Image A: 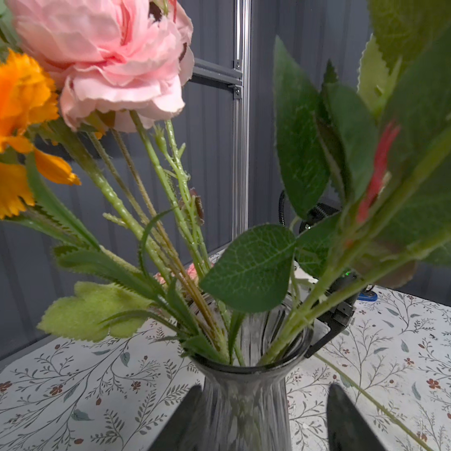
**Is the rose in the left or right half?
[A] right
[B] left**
B

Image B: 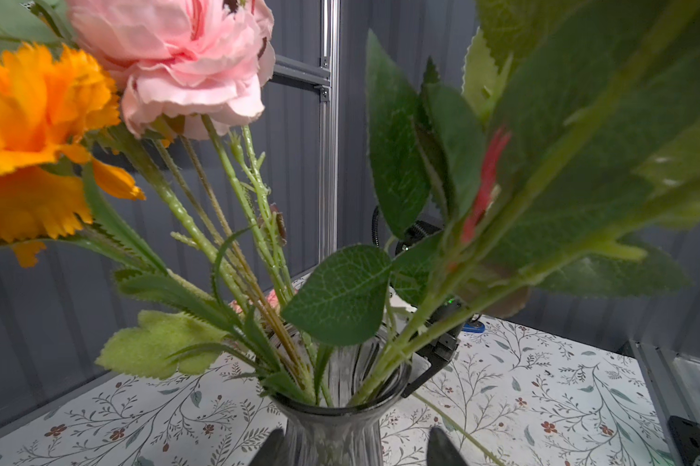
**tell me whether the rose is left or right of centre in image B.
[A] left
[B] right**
A

